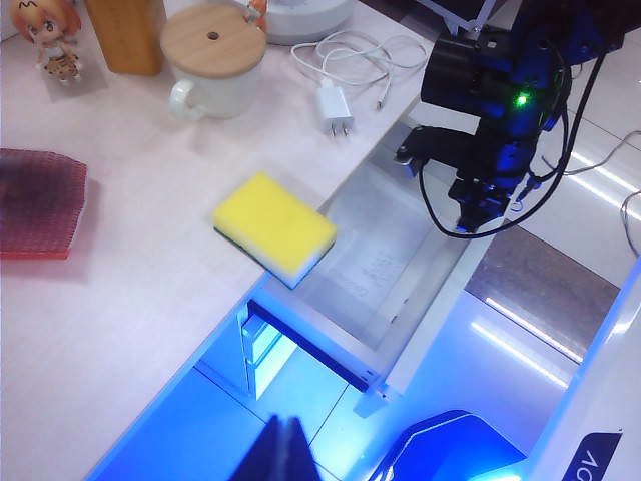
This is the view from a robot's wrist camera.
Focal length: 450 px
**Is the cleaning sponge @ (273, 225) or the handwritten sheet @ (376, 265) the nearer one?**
The cleaning sponge.

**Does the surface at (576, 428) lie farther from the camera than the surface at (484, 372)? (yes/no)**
No.

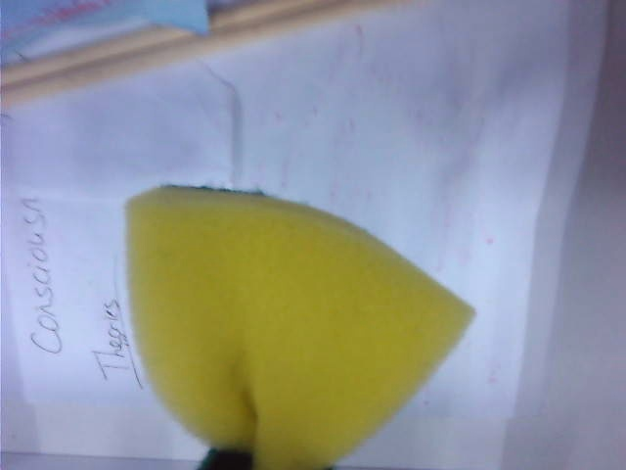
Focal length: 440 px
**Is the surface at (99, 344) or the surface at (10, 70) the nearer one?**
The surface at (10, 70).

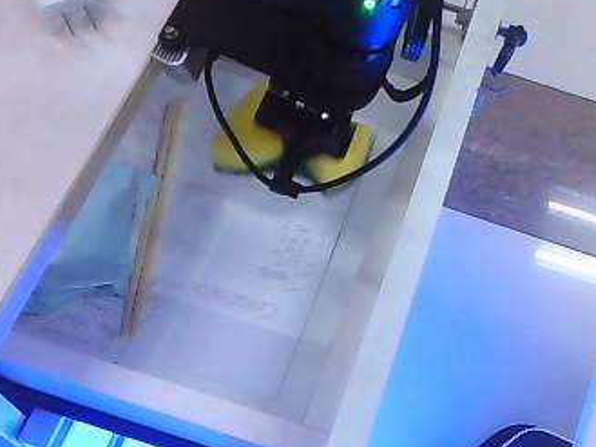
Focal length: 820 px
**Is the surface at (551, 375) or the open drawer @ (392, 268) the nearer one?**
The open drawer @ (392, 268).

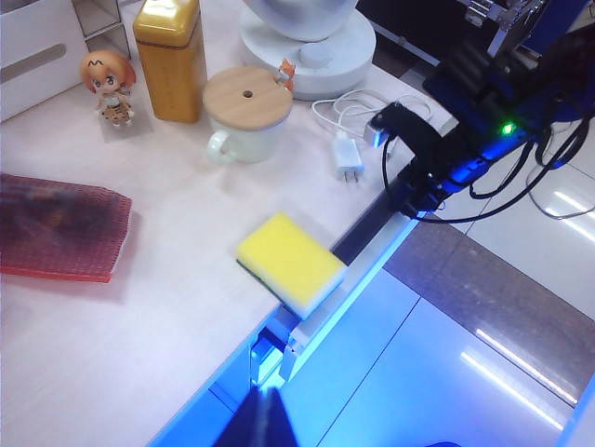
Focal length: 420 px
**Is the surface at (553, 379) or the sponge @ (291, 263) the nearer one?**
The sponge @ (291, 263).

